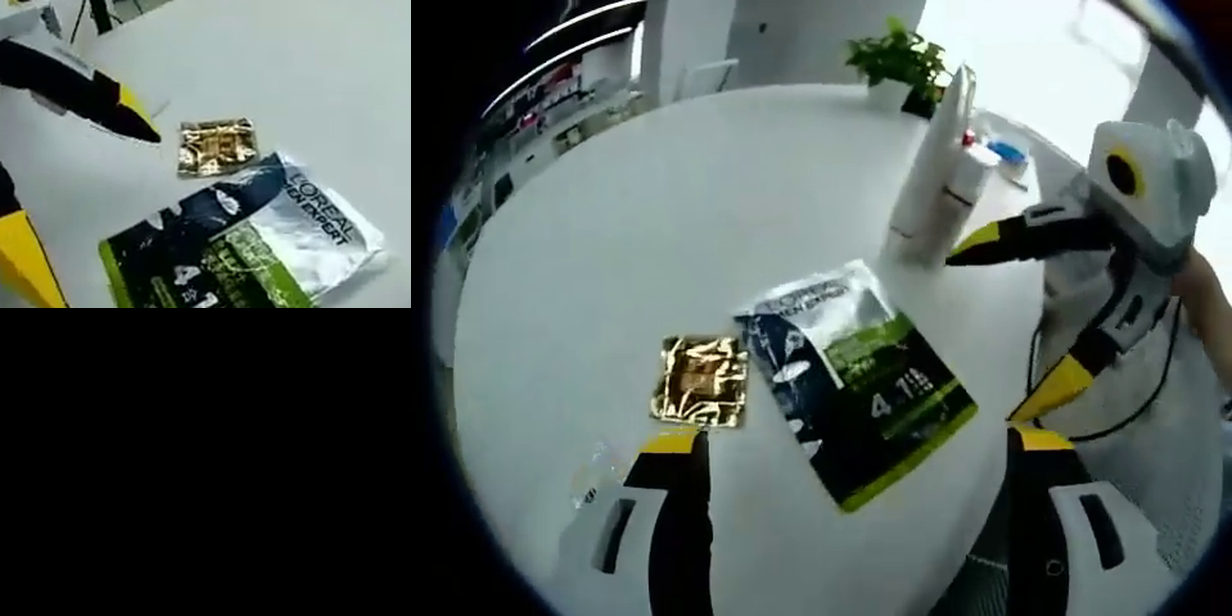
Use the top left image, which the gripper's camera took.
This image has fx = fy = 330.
What's nearer the camera in this picture, the spot at pixel <65, 134> or the dark sachet @ <234, 264>? Tell me briefly.

The dark sachet @ <234, 264>, I think.

What's nearer the camera in this picture, the spot at pixel <274, 207> or the spot at pixel <113, 185>? Tell me briefly.

The spot at pixel <274, 207>, I think.

What's nearer the camera in this picture, the spot at pixel <262, 96> or the spot at pixel <141, 8>? Tell me briefly.

The spot at pixel <262, 96>, I think.

